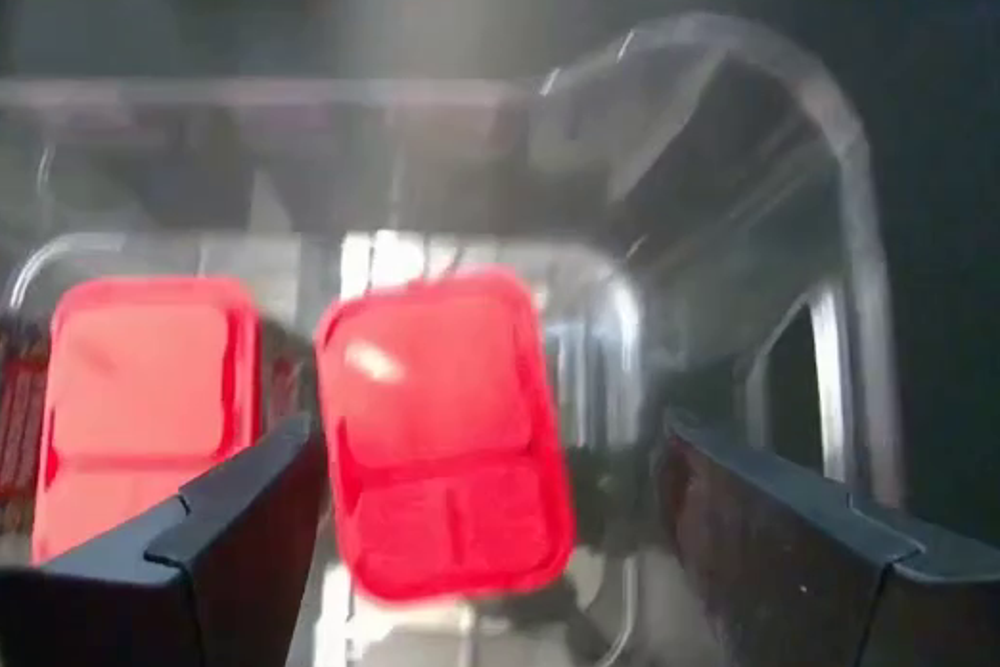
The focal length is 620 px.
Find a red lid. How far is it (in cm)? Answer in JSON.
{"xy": [447, 459], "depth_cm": 12.7}
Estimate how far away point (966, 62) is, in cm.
22.2
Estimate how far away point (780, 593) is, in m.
0.07
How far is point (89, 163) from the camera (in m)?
0.24
